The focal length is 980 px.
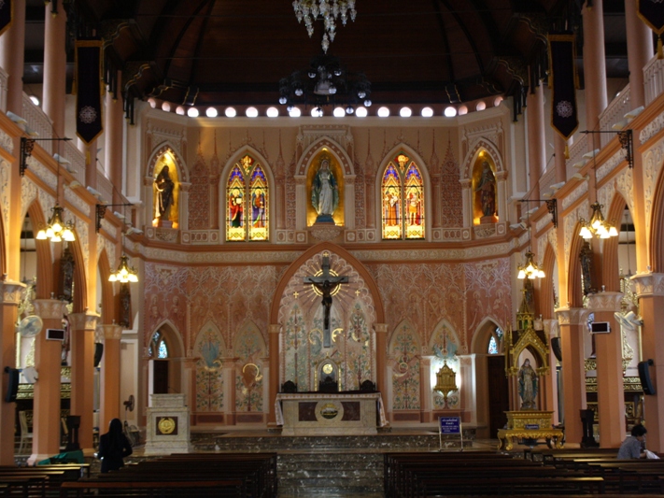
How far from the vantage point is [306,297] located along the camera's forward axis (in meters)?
32.2

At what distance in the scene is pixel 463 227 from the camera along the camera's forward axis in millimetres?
33006

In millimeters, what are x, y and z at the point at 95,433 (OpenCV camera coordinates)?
(-6760, 5291, 28028)

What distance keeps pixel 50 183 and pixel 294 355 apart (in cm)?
1240

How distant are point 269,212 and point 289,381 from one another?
5993 mm

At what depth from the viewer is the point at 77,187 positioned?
77.2 feet

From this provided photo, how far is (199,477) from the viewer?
13.3 metres

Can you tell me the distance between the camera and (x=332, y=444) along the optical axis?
26.9 m

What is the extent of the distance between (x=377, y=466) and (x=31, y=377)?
8005 millimetres

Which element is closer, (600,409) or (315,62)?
(600,409)

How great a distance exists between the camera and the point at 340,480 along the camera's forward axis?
21.8 meters

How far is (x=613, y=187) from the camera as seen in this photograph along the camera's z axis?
21107mm

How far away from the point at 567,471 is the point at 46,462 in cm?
964

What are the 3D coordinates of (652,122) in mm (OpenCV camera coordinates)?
(5895, -2321, 18183)

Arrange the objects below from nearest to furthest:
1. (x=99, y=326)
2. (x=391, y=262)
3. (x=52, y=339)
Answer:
(x=52, y=339)
(x=99, y=326)
(x=391, y=262)

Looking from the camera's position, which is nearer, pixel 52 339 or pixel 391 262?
pixel 52 339

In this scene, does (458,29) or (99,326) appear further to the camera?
(458,29)

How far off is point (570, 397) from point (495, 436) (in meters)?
7.53

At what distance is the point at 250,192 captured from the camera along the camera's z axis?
1321 inches

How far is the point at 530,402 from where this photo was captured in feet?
86.6

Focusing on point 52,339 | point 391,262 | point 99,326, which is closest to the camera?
point 52,339

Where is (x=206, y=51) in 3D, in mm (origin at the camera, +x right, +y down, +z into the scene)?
(-4269, -6722, 33472)

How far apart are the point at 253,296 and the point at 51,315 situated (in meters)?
11.2
